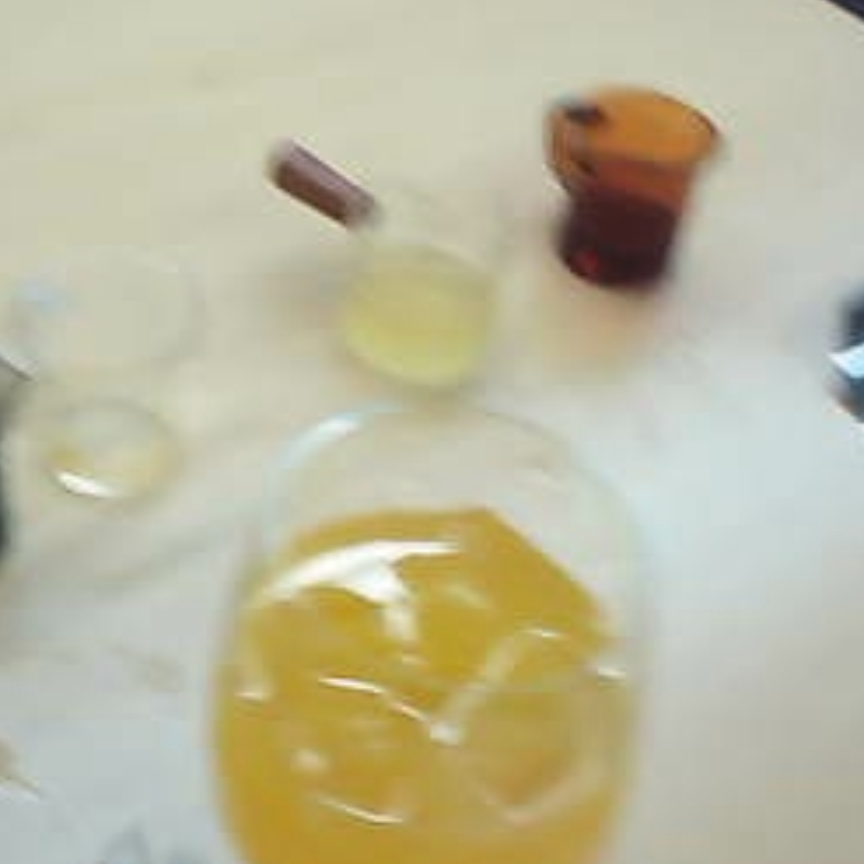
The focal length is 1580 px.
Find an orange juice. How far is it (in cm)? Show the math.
Location: (421, 718)
Endpoints: (218, 738), (627, 738)
Span in pixels = 627 − 218 = 409 px
Actual span ≈ 7.1 cm
Distance = focal length × actual span ÷ span in pixels = 1580 × 7.1 ÷ 409 = 27.4 cm
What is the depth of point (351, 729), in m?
0.26
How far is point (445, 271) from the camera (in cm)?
59.0
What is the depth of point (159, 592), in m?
0.51
